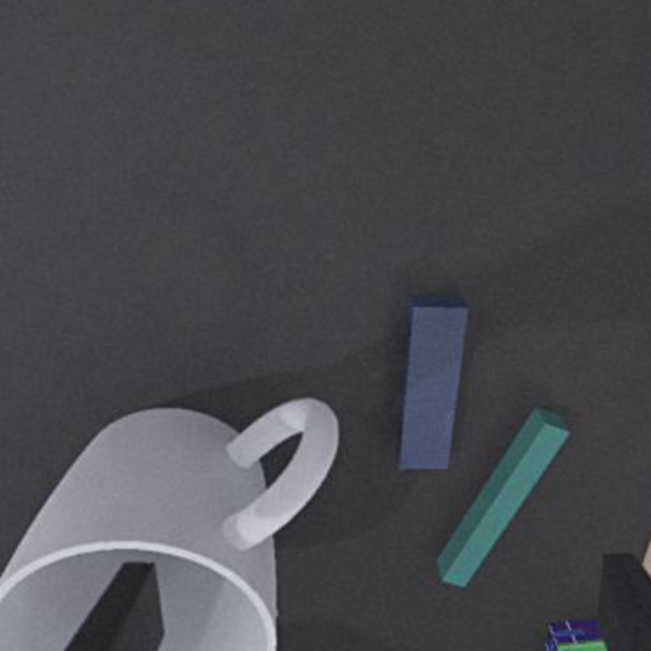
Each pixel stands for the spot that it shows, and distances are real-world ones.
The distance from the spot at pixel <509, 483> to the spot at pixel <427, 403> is 2 inches.
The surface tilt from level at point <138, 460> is 85°.
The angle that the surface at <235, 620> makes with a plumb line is 4°.
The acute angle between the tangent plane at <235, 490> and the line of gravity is 5°.
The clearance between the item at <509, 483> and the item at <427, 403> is 1 inch.
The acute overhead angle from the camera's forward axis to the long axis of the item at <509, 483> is 27°.
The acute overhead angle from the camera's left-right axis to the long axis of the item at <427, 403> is 89°.
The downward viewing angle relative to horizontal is 65°.
